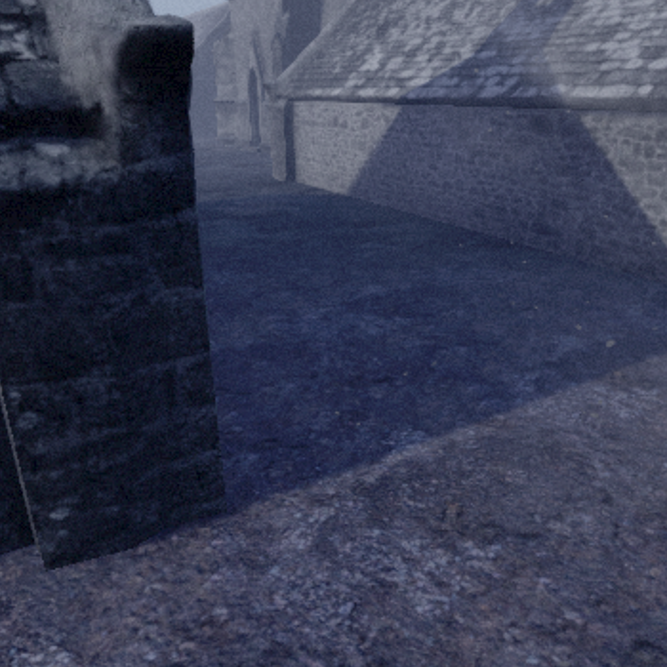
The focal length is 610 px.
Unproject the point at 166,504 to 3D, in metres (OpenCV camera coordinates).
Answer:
(-1.19, 1.23, 4.43)

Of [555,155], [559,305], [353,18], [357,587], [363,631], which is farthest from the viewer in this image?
[353,18]

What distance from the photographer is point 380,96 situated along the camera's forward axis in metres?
16.1

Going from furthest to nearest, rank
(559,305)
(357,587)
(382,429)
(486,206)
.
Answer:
(486,206) > (559,305) > (382,429) > (357,587)

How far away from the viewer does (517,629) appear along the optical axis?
3563mm

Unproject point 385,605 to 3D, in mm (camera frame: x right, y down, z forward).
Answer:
(334, 1699, 3771)

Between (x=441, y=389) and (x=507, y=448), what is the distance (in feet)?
4.15

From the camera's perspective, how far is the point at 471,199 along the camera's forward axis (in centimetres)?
1400

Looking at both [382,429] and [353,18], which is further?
[353,18]

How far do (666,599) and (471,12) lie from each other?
15.5 m

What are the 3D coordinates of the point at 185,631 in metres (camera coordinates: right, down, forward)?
(-0.87, 1.77, 3.63)

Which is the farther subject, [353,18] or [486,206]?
[353,18]

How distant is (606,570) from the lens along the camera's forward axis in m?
3.99

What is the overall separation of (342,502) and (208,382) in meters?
1.44

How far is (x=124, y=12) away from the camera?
3.58 metres

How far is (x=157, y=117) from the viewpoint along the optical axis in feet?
11.6

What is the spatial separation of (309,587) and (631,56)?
10.7 m

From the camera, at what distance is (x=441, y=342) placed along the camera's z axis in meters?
7.79

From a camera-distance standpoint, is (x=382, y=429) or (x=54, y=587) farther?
(x=382, y=429)

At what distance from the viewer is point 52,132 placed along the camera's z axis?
3.51 meters

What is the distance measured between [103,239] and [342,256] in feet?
28.1

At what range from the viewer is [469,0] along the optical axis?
1605 cm

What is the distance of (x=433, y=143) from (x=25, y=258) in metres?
12.8
